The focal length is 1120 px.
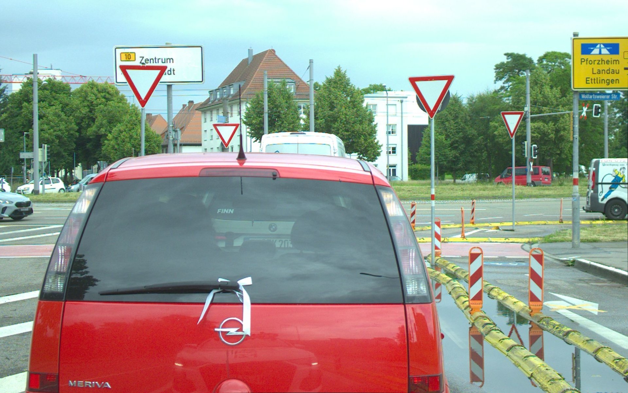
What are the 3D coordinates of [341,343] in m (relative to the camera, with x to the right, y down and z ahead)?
(0.10, 0.53, 3.96)

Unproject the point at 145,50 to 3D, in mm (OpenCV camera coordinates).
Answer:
(-3420, -2897, 23062)

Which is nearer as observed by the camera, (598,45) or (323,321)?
(323,321)

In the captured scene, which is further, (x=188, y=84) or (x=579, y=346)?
(x=188, y=84)

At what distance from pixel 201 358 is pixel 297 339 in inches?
13.4

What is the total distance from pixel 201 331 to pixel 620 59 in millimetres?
20678

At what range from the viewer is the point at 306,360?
155 inches

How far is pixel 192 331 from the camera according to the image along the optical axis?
392cm

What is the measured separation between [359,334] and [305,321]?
195mm

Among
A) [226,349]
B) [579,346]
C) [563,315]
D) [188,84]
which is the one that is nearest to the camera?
[226,349]

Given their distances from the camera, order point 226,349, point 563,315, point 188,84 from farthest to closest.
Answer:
point 188,84, point 563,315, point 226,349

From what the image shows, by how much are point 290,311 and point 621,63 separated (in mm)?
20527

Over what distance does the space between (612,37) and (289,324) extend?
20.7 meters

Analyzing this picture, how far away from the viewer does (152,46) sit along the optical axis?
23.1m

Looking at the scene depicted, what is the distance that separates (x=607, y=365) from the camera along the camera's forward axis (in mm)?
9476

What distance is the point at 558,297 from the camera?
1455 centimetres

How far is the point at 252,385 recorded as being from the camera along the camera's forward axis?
12.8ft

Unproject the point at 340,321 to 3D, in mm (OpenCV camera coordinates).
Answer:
(102, 454, 3980)

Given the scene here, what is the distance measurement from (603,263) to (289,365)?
1568cm

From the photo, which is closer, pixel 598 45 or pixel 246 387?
pixel 246 387

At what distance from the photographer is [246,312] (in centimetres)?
385

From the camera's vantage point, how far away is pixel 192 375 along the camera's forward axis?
3.91m

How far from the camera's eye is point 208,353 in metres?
3.87
